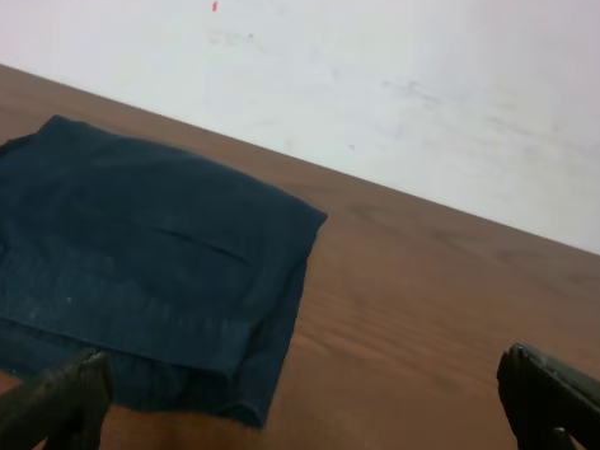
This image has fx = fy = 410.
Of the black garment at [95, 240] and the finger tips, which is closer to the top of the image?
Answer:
the black garment at [95, 240]
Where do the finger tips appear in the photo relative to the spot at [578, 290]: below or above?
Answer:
below
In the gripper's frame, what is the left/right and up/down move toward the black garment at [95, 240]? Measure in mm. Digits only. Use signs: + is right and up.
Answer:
-143, -63
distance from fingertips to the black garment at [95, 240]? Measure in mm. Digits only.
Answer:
236
